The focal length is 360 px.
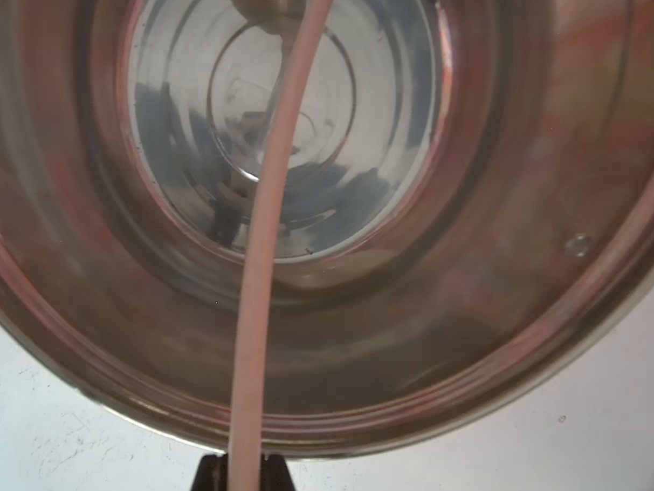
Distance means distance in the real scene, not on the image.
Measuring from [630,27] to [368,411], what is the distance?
0.496 feet

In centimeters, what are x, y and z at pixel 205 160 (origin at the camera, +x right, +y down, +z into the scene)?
(-7.7, -4.9, 21.8)

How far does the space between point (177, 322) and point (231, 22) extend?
0.516 feet

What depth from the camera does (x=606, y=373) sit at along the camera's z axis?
12.25 inches

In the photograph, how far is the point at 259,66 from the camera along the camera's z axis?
0.21m

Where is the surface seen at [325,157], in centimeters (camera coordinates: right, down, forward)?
(-0.3, -5.0, 23.2)

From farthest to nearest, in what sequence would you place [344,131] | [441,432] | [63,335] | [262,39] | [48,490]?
1. [48,490]
2. [344,131]
3. [262,39]
4. [441,432]
5. [63,335]

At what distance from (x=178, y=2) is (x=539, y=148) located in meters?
0.19

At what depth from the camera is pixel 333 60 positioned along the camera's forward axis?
21.9 centimetres

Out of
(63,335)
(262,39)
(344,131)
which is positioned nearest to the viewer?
(63,335)

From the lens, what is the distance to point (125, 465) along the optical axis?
26.3cm

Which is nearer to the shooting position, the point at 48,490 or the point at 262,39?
the point at 262,39

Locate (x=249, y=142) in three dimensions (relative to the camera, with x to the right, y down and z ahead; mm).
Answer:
(-49, -58, 221)

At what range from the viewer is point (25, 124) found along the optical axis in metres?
0.14

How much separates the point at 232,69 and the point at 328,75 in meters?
0.06

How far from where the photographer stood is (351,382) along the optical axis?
0.16m

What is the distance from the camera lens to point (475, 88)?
0.686 ft

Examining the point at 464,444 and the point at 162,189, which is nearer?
the point at 162,189

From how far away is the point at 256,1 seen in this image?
0.20 meters

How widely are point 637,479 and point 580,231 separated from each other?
0.984ft

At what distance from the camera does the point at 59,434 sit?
24.6cm

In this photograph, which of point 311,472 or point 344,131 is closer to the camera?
point 344,131

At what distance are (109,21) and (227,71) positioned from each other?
67 millimetres
